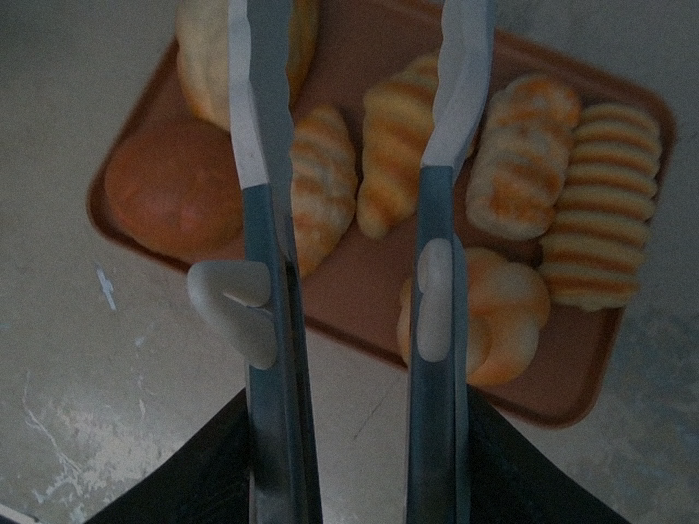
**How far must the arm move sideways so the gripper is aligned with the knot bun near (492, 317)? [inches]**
right: 3.4

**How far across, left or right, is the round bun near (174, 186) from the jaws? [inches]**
left: 4.4

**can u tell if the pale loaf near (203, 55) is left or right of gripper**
left

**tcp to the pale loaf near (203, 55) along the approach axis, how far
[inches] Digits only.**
9.3

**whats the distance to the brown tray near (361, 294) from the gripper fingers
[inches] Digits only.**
8.1

